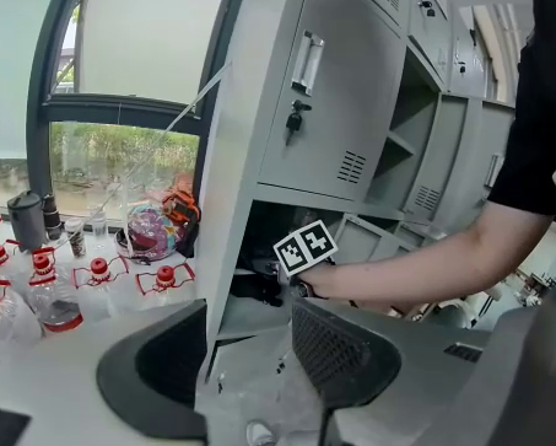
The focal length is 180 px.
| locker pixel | <333, 109> |
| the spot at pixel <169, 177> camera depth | 88.5 cm |
